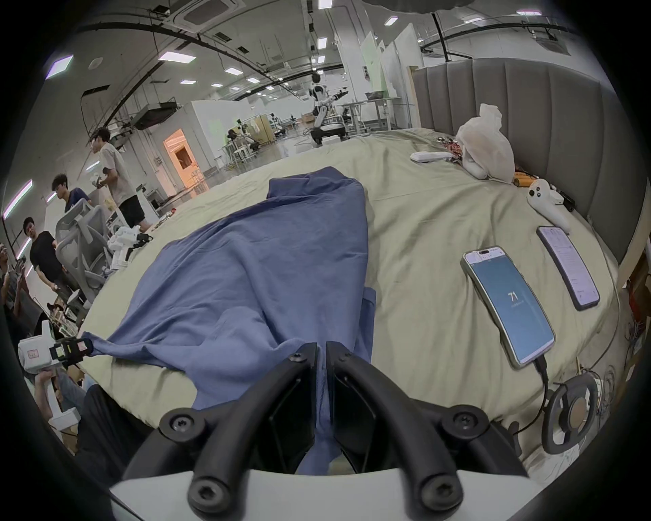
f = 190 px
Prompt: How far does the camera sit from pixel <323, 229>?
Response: 32.0 cm

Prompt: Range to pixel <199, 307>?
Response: 26.2 cm

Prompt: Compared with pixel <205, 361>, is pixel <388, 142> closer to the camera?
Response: No

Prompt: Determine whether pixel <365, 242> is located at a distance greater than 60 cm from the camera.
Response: No

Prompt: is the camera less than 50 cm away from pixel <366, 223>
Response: Yes

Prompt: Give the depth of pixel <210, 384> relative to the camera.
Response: 14.4 cm

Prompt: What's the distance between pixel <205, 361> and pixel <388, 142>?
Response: 85.6 cm

